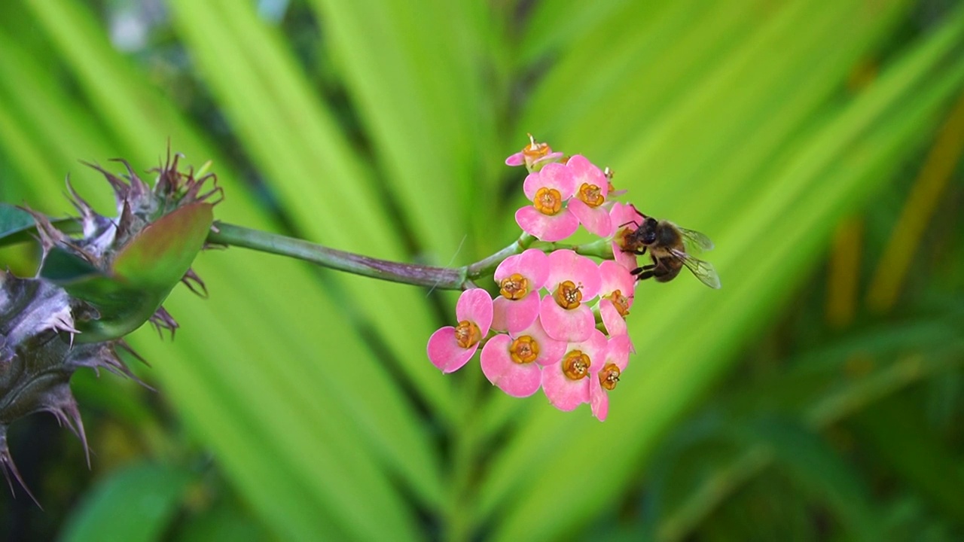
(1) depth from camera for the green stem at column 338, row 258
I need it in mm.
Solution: 136mm
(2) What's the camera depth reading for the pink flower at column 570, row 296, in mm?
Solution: 150mm
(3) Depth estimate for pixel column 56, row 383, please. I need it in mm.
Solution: 144mm
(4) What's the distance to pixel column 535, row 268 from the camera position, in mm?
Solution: 148mm
